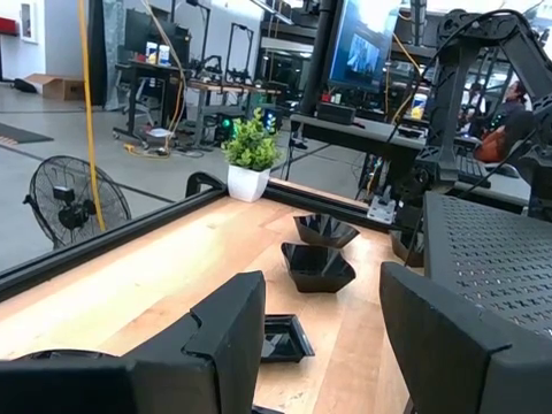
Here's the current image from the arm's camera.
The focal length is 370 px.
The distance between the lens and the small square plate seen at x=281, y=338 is 37.4 centimeters.
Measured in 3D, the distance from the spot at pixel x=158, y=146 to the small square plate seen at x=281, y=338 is 450.3 centimeters.
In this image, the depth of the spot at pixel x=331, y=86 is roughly 119.9 centimeters.
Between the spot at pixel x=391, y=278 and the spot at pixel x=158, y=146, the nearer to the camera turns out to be the spot at pixel x=391, y=278.
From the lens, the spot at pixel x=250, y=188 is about 75.9 centimeters away.
